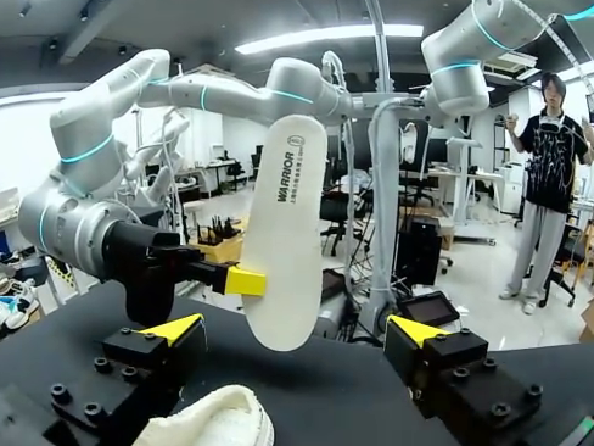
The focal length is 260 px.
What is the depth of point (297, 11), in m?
3.021
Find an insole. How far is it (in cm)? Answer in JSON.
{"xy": [285, 249], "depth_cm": 25.4}
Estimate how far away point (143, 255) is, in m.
0.224
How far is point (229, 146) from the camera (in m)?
7.029
